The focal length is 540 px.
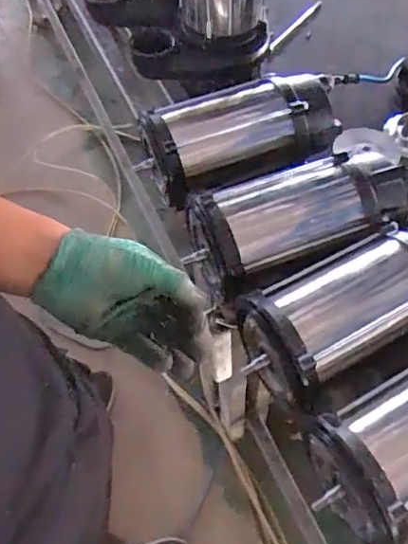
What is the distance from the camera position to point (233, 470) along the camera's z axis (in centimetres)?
134.2

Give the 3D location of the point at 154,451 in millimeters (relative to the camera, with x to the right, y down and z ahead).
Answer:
(-124, 457, 1417)

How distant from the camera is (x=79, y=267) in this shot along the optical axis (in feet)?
1.501

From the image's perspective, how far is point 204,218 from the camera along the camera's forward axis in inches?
24.02

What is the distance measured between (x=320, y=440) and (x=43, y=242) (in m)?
0.302

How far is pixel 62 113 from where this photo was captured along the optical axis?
2.263 m

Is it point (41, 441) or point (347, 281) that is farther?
point (347, 281)

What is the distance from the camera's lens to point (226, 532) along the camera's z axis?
1.281 m

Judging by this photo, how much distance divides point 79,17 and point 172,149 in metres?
0.537

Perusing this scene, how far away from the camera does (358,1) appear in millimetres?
1019

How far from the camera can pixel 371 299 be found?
0.572 m

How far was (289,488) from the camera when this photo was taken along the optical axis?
3.725 feet

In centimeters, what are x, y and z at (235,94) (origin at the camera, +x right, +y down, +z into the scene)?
(4.6, -25.5, 75.2)

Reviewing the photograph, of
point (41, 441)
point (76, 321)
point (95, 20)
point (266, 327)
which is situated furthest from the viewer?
point (95, 20)

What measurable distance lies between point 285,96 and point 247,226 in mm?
227

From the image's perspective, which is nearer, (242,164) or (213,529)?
(242,164)

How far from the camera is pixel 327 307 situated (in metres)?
0.563

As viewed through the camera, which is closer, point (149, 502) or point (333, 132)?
point (333, 132)

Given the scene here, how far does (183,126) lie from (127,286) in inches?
13.03

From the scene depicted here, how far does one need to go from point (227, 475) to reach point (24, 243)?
41.27 inches

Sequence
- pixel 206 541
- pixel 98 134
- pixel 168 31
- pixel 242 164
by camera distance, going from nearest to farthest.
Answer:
pixel 242 164, pixel 168 31, pixel 206 541, pixel 98 134

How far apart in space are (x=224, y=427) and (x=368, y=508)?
2.991ft

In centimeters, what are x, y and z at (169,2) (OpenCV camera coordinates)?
(-5.8, -46.1, 89.7)
